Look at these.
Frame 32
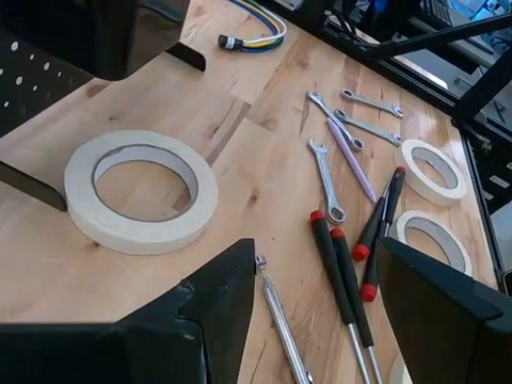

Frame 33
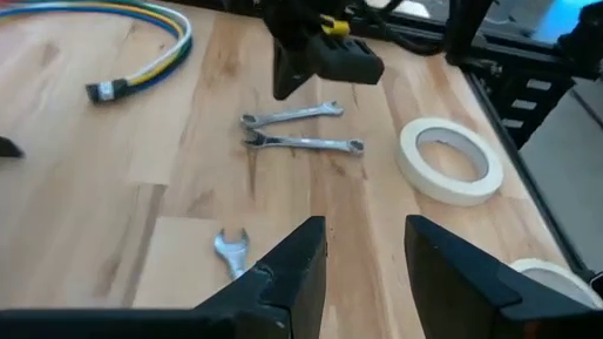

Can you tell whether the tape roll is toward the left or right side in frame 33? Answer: Right
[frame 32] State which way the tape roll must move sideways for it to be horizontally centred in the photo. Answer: Right
